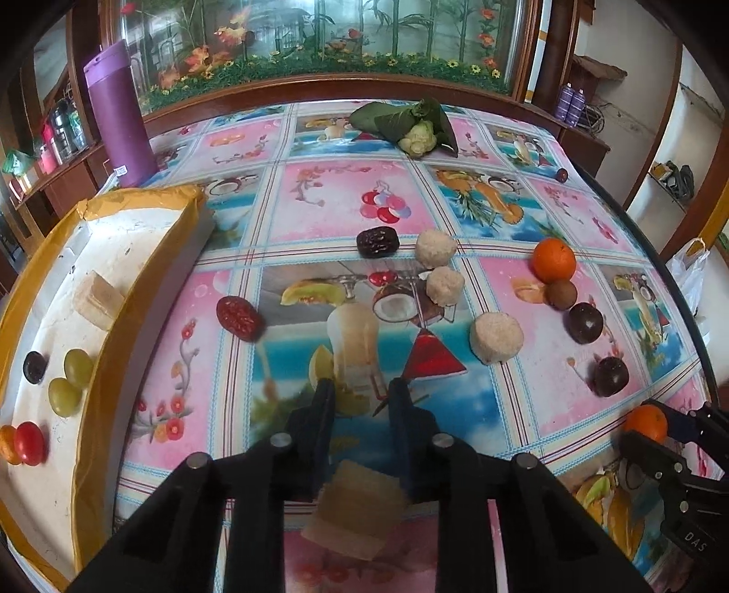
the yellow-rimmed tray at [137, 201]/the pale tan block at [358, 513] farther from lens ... The yellow-rimmed tray.
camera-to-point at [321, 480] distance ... 0.072 m.
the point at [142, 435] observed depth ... 0.106 m.
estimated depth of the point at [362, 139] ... 0.299 m.
